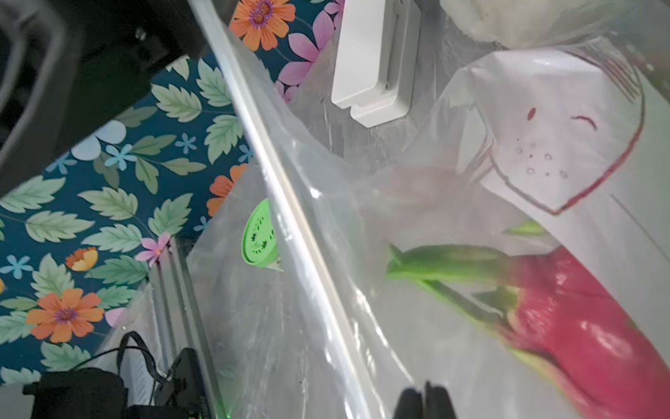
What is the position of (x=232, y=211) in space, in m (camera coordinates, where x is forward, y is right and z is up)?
(0.633, -0.137, 0.001)

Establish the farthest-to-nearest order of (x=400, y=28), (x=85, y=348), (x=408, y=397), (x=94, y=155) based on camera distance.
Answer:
(x=85, y=348) → (x=94, y=155) → (x=400, y=28) → (x=408, y=397)

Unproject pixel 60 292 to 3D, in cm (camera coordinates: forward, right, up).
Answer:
(72.7, -39.8, -10.9)

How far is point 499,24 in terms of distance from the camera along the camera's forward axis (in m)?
0.293

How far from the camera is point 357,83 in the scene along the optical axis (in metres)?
0.418

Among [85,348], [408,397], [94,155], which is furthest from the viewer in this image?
[85,348]

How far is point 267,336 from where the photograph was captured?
1.570 feet

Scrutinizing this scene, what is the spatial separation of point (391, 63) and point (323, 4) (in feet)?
0.935

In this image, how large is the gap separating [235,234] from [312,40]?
0.308 meters

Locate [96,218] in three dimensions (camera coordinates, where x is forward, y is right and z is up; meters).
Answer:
(0.696, -0.339, -0.007)

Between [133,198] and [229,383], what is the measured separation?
0.334 meters

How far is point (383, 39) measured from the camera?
41.1cm

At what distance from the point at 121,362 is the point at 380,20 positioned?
1.910 ft

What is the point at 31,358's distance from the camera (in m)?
0.764

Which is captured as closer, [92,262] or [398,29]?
[398,29]

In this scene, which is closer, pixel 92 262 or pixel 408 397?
pixel 408 397

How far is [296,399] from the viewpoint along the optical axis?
41.3 centimetres

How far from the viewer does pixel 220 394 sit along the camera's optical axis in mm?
504

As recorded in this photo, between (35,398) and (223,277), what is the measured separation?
21.6 centimetres

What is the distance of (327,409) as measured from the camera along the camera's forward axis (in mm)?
380

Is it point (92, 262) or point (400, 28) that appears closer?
point (400, 28)

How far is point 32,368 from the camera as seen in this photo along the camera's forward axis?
774mm

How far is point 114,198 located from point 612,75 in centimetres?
68.7
